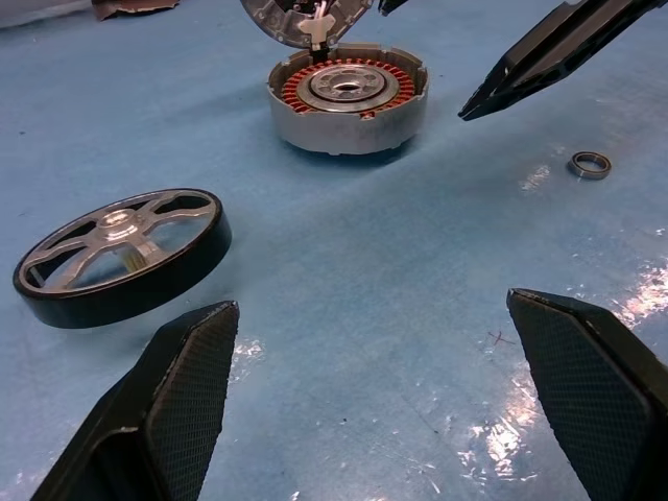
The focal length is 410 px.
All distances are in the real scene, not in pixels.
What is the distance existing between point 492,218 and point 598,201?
0.198ft

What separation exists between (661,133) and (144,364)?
30.7 cm

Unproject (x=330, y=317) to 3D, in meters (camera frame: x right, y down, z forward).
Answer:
(-0.002, 0.028, 0.177)

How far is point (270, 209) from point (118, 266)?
8.0 centimetres

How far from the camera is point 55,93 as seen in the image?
1.026 feet

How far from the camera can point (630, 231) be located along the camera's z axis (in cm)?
20.2

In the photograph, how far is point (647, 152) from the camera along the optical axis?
23.8cm

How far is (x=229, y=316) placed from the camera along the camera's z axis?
0.10 m

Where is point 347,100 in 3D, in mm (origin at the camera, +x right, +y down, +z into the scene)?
(7, -89, 238)

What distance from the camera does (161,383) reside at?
0.218 feet

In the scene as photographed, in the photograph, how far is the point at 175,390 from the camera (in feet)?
0.22

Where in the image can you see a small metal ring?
(590, 164)

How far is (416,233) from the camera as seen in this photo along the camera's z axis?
20.6 centimetres

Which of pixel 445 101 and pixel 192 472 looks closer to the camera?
pixel 192 472

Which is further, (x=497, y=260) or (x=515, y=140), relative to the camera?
(x=515, y=140)

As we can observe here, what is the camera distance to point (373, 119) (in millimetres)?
222

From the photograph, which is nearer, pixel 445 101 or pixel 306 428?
pixel 306 428

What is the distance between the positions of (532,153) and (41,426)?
0.903 ft
